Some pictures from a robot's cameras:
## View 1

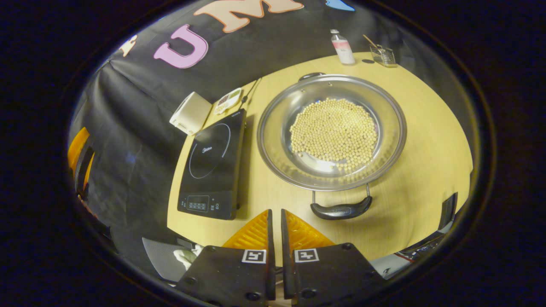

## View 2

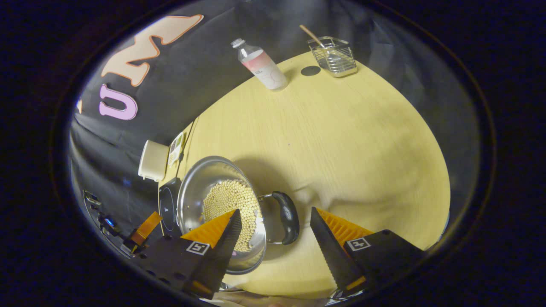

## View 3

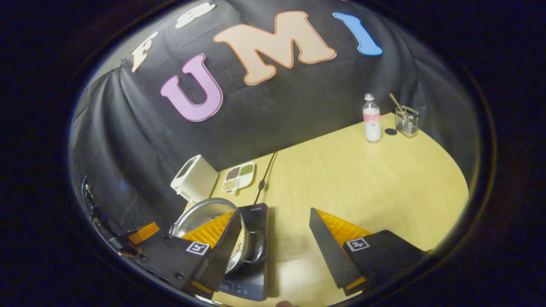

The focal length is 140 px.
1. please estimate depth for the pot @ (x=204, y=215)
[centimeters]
approx. 32.6 cm
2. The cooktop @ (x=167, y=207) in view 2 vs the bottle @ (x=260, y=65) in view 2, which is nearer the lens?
the bottle
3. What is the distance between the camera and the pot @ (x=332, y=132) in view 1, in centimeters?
approx. 27.6 cm
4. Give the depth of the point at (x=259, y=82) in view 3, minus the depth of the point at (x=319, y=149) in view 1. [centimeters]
14.9 cm
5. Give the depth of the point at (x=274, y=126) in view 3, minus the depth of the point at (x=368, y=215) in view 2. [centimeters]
40.2 cm
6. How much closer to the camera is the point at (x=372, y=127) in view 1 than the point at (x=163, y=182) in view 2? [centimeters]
37.5 cm
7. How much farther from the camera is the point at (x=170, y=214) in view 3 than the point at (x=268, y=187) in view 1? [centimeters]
27.0 cm
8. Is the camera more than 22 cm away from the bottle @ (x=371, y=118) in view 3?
yes
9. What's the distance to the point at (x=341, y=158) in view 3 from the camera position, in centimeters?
approx. 43.3 cm
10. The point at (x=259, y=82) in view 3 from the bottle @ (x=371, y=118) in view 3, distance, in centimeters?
approx. 41.3 cm
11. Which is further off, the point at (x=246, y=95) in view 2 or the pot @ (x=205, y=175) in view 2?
the point at (x=246, y=95) in view 2
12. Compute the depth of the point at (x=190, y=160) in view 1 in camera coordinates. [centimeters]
approx. 43.3 cm
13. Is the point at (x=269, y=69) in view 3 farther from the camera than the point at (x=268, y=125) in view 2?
yes
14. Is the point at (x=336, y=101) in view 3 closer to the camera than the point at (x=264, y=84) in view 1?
yes
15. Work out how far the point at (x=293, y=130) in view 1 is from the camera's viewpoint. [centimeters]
approx. 32.0 cm
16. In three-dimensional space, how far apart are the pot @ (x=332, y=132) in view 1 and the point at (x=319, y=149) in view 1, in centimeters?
approx. 5.5 cm
